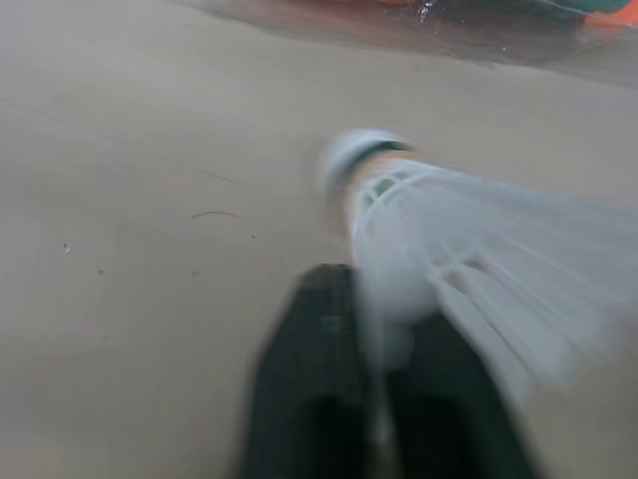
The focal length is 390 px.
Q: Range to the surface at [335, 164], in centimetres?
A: 12.1cm
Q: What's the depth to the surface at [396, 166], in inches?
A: 4.7in
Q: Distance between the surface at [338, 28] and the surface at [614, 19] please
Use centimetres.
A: 15.3cm
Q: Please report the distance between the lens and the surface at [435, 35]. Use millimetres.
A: 198mm
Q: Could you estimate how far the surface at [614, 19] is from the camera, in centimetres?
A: 21.0cm
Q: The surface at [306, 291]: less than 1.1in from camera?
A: no
